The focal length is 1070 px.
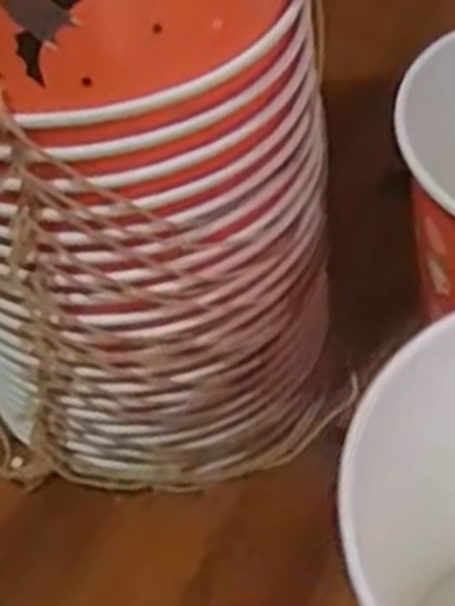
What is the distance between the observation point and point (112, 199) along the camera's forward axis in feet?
1.16

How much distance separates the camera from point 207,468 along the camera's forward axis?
0.46 meters

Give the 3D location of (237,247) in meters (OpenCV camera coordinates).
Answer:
(0.004, -0.021, 0.394)

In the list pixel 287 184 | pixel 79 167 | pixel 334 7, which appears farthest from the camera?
pixel 334 7

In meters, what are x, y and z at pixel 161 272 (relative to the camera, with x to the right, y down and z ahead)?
(-0.023, -0.011, 0.383)

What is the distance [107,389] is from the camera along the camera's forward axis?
430mm

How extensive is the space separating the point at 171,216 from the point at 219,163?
0.03 meters

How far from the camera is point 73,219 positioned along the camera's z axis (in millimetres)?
356

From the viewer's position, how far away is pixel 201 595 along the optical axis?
1.416 ft

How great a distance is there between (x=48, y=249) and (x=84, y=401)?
0.09m

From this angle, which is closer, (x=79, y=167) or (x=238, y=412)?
(x=79, y=167)

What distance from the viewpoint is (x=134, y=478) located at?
18.36 inches

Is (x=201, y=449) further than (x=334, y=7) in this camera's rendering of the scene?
No

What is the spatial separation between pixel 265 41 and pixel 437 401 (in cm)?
13.1

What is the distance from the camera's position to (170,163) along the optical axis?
0.35 meters

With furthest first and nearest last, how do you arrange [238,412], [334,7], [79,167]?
[334,7] → [238,412] → [79,167]

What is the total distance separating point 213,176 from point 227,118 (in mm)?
21

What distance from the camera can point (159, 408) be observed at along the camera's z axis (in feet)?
1.44

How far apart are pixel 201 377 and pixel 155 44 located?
0.15 meters

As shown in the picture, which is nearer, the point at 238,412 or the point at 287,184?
the point at 287,184

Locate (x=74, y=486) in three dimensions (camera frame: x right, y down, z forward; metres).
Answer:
(-0.066, 0.079, 0.472)

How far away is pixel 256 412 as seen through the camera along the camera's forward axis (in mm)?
461

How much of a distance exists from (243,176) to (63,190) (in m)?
0.07
